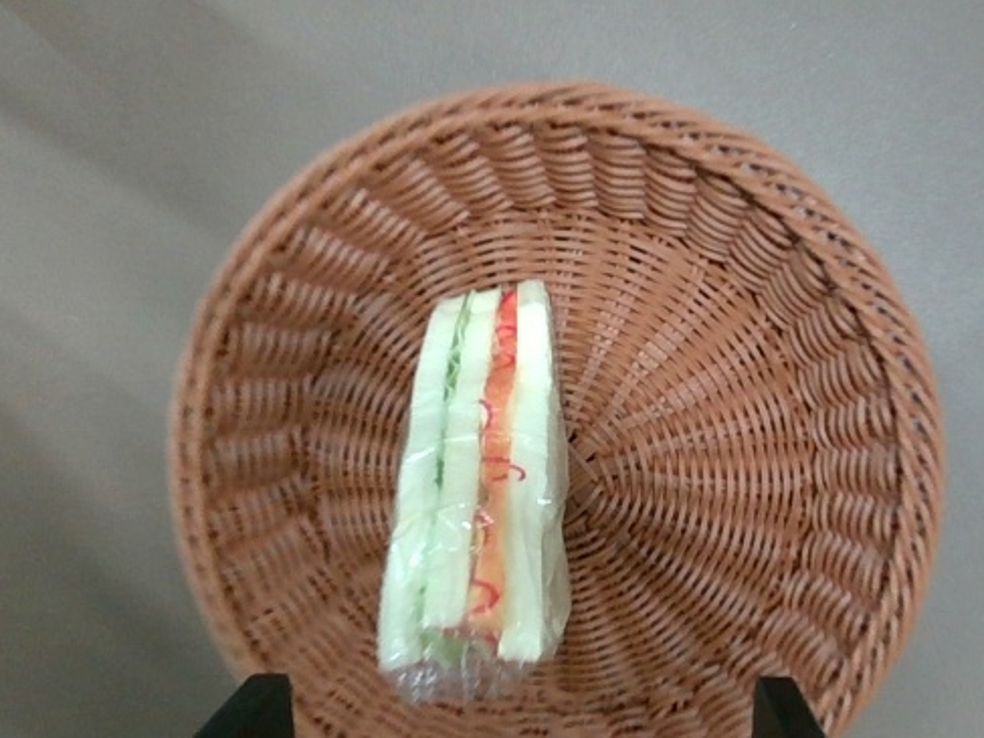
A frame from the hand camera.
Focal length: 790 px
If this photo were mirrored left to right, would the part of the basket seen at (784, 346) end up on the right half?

no

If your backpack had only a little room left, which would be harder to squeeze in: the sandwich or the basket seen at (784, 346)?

the basket

